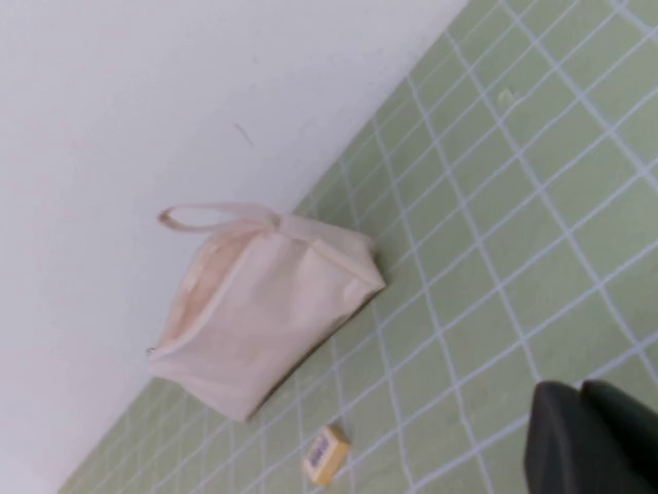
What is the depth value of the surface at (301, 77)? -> 0.53 m
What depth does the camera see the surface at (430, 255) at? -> 0.40 m
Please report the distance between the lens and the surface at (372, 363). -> 0.40 m
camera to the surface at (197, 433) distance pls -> 0.56 m
